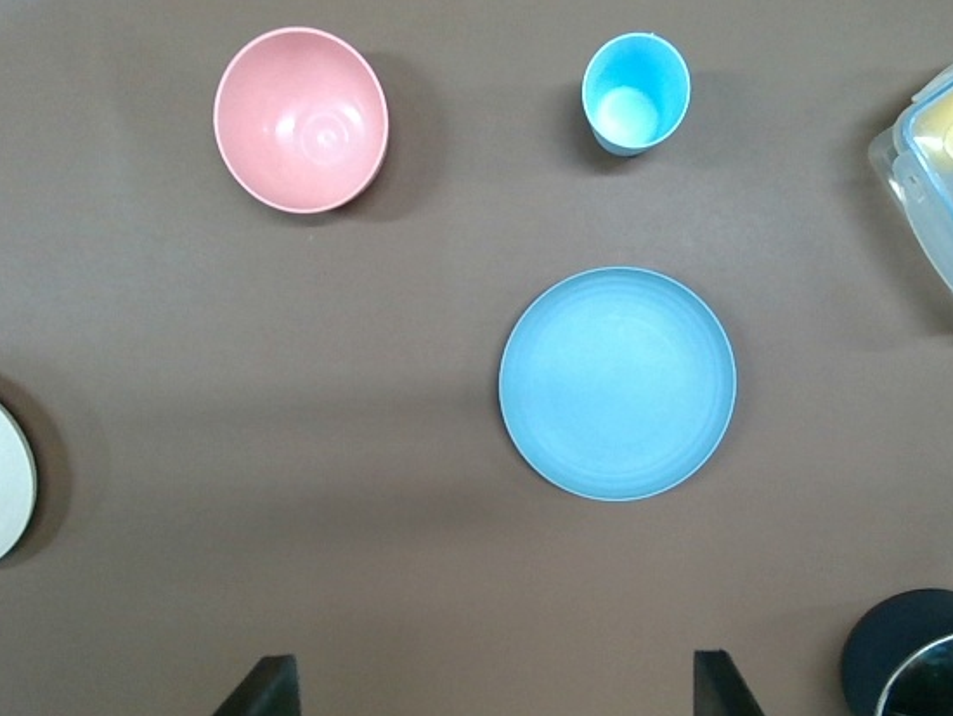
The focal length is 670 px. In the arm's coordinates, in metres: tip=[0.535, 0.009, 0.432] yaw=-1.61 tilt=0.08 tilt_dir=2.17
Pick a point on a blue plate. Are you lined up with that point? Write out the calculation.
Blue plate: at (617, 366)
Going straight down, the gripper lands at: (556, 405)
Offset right in the image ≈ 0.054 m
Offset up in the image ≈ 0.033 m
Image right, in the arm's axes = (cos(yaw), sin(yaw)) = (cos(-1.61), sin(-1.61)) = (-0.039, -0.999)
Image up, in the arm's axes = (-sin(yaw), cos(yaw)) = (0.999, -0.039)
Move = offset right × image right + offset up × image up = 0.054 × (-0.039, -0.999) + 0.033 × (0.999, -0.039) = (0.031, -0.055) m
Target = tip + move = (0.535, 0.009) + (0.031, -0.055) = (0.566, -0.046) m
Length of the move = √(0.031² + (-0.055)²) = 0.063 m
Lined up (within 0.02 m)? 0.063 ≥ 0.02, so no
